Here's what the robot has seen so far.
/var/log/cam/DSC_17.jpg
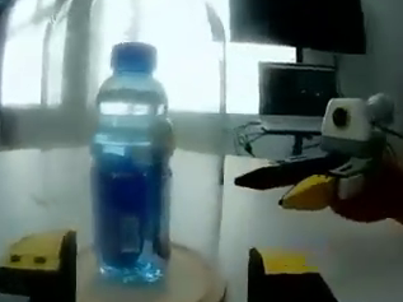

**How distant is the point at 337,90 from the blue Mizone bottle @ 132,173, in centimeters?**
109.5

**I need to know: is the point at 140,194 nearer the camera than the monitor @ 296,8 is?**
Yep

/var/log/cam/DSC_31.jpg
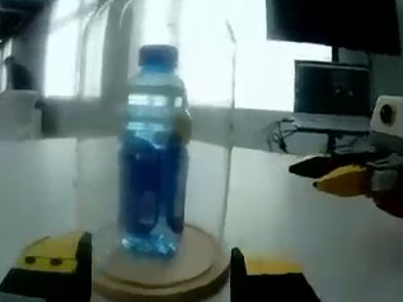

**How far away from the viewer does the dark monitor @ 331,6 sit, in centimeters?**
91.1

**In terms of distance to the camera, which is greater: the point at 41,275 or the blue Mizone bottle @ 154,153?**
blue Mizone bottle @ 154,153

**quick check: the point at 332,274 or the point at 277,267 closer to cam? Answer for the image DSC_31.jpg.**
point at 277,267

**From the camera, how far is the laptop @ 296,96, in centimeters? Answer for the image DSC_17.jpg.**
107.6

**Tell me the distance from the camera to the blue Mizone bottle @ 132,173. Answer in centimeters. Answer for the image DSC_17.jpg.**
20.0

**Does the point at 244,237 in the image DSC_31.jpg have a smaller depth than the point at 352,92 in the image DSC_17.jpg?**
Yep

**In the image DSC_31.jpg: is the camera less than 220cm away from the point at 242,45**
Yep

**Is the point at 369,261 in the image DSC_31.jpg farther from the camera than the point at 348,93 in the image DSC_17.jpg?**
Nope

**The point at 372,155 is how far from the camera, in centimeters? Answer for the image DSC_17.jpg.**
24.5

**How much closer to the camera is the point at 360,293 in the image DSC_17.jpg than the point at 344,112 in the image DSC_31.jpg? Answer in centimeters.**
80.5

